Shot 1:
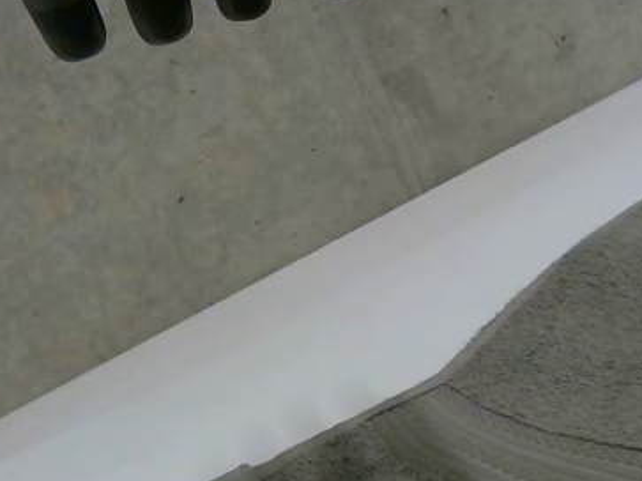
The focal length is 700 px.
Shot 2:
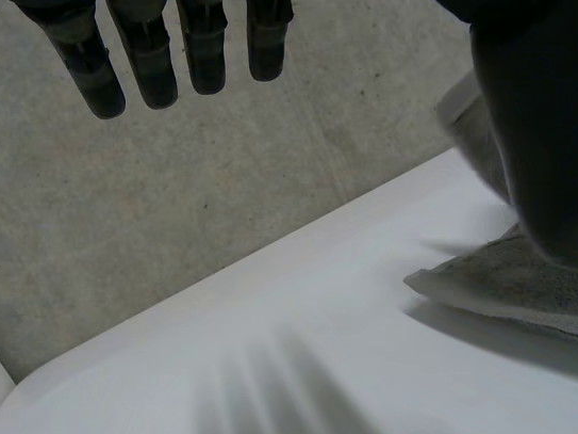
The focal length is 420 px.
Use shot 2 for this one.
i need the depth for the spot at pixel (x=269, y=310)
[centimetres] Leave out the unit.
44.0
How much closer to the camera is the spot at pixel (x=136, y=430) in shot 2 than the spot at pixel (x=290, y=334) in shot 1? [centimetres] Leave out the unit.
17.0
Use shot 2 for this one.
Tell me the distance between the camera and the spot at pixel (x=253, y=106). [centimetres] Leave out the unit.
64.7
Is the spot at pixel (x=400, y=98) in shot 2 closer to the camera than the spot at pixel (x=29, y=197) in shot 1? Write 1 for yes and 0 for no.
0
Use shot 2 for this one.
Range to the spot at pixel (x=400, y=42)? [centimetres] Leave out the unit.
70.0
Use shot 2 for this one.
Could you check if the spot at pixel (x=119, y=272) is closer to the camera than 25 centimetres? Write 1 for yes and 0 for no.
0
